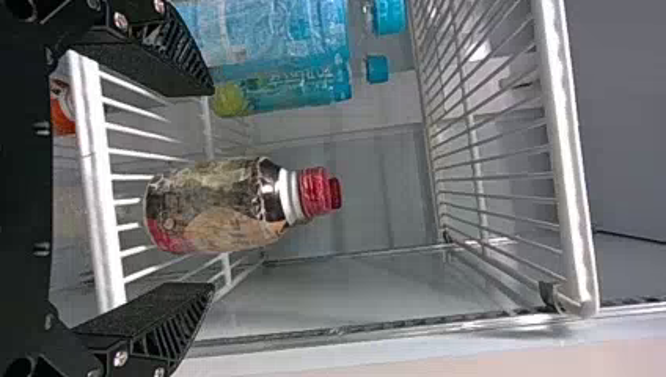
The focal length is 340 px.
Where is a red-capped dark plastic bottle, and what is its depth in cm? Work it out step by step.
Position in the image: (223, 206)
Opposite edges: (236, 159), (248, 248)
Size in the image = sqrt((248 - 236)**2 + (248 - 159)**2) = 90 px
Real size ~ 6.5 cm
Depth = focal length * real size / size in the image = 340 * 6.5 / 90 = 24.6 cm
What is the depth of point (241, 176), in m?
0.237
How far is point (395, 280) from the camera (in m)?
0.359
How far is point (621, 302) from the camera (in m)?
0.224
